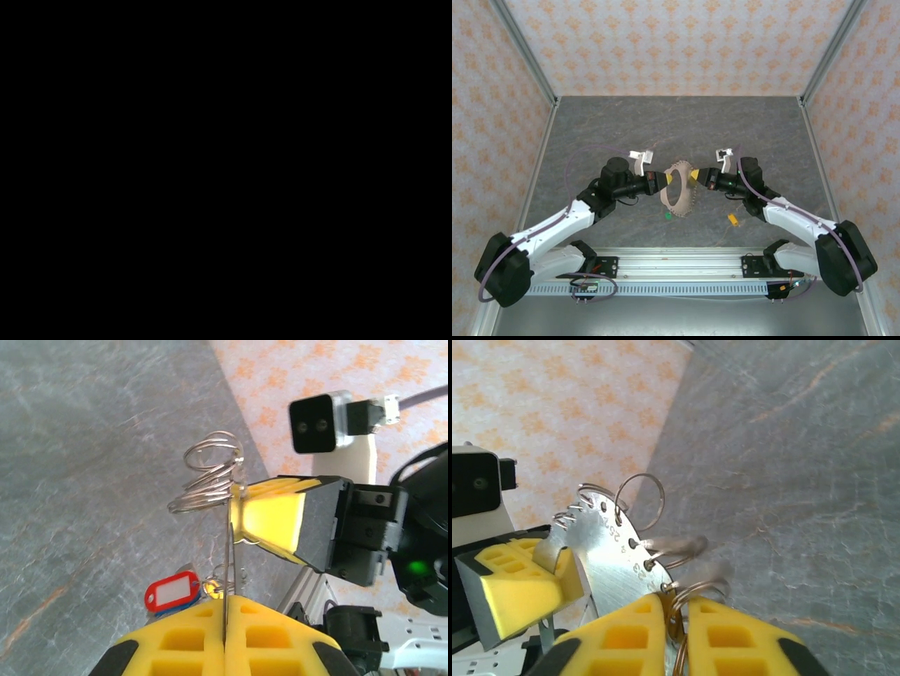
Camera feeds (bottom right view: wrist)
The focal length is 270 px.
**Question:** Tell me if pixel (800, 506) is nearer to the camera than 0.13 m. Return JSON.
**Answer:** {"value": false}

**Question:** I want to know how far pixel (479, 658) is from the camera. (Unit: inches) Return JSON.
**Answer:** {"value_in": 14.9}

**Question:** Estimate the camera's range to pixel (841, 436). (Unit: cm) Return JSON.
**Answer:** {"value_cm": 25.7}

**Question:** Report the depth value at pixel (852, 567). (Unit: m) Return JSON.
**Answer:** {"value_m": 0.211}

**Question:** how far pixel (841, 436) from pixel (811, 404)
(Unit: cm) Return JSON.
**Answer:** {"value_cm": 6.7}

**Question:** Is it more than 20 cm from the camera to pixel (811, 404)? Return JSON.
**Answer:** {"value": true}

